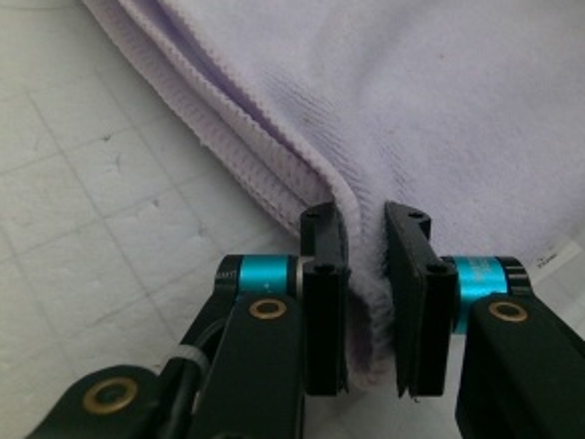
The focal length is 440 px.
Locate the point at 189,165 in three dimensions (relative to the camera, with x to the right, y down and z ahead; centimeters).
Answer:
(-2.8, -1.5, 12.2)

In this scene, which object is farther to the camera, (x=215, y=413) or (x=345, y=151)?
(x=345, y=151)

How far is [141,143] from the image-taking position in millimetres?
125

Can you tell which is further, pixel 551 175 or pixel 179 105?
pixel 551 175

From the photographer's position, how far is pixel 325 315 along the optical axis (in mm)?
73

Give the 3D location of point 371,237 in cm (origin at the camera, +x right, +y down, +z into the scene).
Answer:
(1.8, 0.4, 10.0)

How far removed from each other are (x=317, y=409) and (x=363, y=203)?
0.048 meters

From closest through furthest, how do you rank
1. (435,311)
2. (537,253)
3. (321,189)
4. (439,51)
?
(435,311) → (321,189) → (537,253) → (439,51)

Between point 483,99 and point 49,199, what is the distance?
0.146 metres

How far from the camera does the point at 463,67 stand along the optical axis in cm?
16.7

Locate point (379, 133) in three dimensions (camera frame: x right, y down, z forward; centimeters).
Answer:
(2.7, -2.6, 13.2)

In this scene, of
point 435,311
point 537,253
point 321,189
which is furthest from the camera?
point 537,253

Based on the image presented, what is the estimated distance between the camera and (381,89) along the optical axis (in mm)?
149

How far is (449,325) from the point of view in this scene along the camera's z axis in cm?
7.2

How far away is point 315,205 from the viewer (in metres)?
0.096

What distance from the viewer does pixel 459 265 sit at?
7.7cm

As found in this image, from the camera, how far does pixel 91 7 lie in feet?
0.444

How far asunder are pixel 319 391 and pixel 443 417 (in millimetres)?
41

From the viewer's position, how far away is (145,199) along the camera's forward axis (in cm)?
11.6

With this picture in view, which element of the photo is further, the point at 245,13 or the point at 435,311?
the point at 245,13

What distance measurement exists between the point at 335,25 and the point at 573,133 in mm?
100

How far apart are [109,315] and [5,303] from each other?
0.070 feet

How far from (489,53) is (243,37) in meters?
0.107
